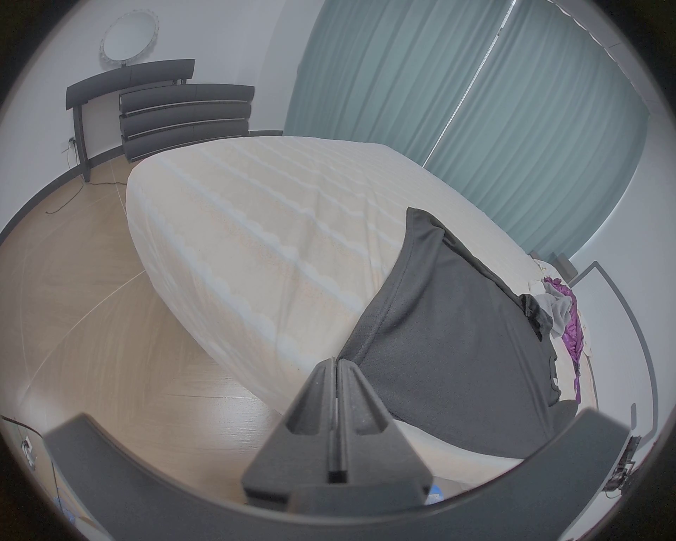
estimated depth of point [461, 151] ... 1.15 metres
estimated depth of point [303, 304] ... 0.17 metres
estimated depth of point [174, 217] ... 0.18 metres
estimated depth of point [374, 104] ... 1.28 metres
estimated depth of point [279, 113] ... 1.65 metres
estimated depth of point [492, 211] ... 1.27 metres
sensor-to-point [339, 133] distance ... 1.60 metres
